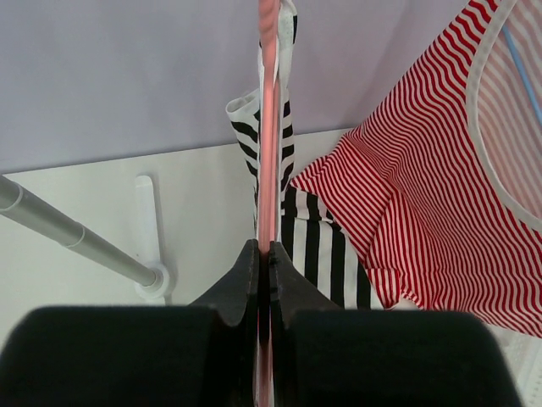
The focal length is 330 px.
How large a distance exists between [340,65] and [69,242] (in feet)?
1.352

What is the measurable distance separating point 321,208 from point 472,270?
0.228 meters

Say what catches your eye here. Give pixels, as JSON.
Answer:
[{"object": "pink hanger", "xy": [268, 127]}]

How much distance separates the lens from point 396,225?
1.754ft

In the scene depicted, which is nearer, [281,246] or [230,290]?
[230,290]

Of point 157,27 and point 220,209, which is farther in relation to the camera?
point 220,209

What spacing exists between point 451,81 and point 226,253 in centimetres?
39.0

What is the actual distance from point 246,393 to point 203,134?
556 millimetres

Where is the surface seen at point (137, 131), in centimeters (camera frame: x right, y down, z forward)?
(-22.5, -12.5, 54.8)

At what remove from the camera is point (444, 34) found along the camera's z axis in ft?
1.110

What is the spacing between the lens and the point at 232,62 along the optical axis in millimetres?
441

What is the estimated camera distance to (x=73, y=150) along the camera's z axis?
569 mm

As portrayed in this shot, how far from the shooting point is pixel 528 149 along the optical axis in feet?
0.968

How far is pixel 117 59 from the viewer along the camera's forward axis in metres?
0.408

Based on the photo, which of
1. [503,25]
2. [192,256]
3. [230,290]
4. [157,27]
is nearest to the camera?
[230,290]

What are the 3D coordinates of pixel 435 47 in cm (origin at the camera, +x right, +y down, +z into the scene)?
(17.7, -17.2, 35.4)

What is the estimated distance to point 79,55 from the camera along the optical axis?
1.289ft

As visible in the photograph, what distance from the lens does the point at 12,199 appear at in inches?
8.17
